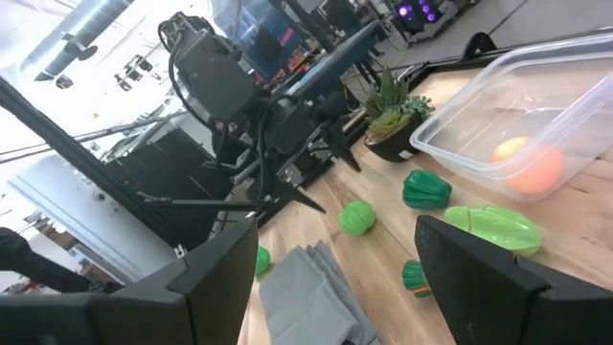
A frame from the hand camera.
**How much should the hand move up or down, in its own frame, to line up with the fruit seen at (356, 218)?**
14.9 centimeters down

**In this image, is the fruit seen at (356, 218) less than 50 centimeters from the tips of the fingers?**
Yes

